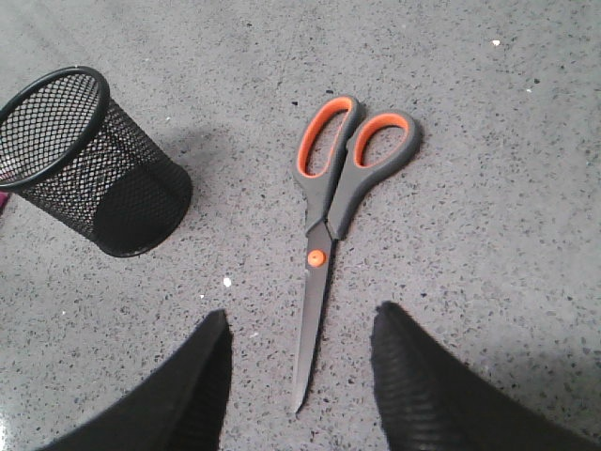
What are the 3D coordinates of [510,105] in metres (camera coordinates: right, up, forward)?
(0.124, 0.066, 0.278)

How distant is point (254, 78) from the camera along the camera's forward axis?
0.38 metres

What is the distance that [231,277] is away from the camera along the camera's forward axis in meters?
0.28

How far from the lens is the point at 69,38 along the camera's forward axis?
52.1 cm

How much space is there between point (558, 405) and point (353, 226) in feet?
0.43

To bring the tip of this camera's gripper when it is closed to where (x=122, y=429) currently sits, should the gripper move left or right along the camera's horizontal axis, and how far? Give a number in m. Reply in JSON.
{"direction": "left", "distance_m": 0.027}

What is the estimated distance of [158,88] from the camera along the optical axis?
1.361 feet

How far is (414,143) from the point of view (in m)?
0.28

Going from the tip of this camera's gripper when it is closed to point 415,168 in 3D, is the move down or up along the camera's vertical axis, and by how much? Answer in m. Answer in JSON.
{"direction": "up", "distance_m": 0.060}

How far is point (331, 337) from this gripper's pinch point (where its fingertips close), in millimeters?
130

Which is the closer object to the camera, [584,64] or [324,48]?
[584,64]

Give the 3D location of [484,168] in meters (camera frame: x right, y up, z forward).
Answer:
(0.102, 0.027, 0.262)

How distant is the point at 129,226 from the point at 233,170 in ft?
0.27

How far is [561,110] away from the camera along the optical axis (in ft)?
0.87

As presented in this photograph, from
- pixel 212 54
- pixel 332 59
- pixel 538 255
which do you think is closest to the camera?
pixel 538 255

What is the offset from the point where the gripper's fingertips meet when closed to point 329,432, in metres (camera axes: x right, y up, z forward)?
(0.011, -0.071, 0.102)

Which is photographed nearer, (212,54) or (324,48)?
(324,48)

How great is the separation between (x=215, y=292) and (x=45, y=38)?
0.44m

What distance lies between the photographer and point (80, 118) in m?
0.31

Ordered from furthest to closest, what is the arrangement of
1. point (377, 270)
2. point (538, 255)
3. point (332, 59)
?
1. point (332, 59)
2. point (377, 270)
3. point (538, 255)

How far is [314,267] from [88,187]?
135 mm

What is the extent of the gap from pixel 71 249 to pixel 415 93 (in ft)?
0.89

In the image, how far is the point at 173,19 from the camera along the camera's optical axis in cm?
47.0

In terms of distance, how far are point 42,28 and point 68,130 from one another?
0.34 m

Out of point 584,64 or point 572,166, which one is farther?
point 584,64

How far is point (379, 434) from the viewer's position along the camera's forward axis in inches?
8.35

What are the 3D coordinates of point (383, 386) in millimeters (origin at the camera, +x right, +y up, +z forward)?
(18, -39, 104)
